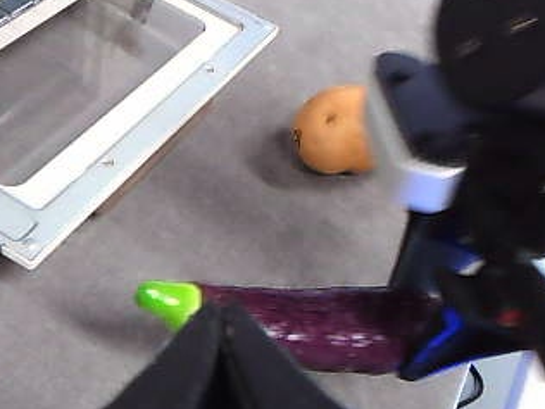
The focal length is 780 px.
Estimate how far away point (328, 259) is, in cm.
51.3
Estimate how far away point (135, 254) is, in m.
0.478
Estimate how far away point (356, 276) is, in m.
0.508
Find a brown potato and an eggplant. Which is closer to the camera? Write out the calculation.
Brown potato: pixel (328, 126), depth ≈ 53.5 cm
Eggplant: pixel (335, 328), depth ≈ 39.4 cm
Depths: 39.4 < 53.5
Answer: eggplant
